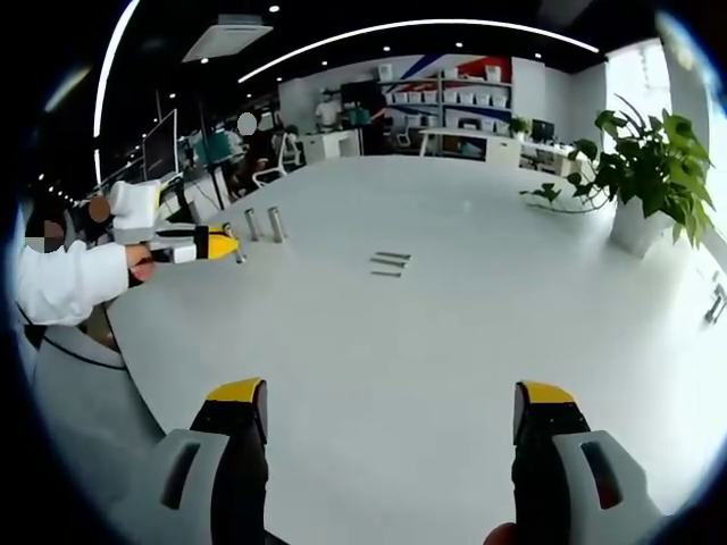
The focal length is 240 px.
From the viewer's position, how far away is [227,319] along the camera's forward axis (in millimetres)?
268

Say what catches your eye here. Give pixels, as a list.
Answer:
- white sleeve (67,279)

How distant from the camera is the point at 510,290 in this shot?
0.894 feet

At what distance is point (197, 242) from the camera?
0.237 m

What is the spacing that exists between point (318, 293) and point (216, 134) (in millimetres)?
1939

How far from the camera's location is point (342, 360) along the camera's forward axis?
0.716 feet

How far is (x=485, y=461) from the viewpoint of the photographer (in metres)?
0.128

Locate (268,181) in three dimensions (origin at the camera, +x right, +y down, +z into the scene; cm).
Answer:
(-107.8, -94.4, 204.8)

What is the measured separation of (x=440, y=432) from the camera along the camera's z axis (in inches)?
6.10

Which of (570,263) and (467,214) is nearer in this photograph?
(570,263)

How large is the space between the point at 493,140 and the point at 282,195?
8.803 feet

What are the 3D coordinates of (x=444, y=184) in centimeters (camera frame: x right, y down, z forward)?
(18.6, -26.1, 62.4)

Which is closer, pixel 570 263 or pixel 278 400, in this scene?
pixel 278 400

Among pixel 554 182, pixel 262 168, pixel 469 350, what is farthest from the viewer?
pixel 262 168

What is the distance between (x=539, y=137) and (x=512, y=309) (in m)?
3.754

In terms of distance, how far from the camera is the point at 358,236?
408 millimetres

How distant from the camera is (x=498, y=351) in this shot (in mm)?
208

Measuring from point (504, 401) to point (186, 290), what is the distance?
1.594 ft
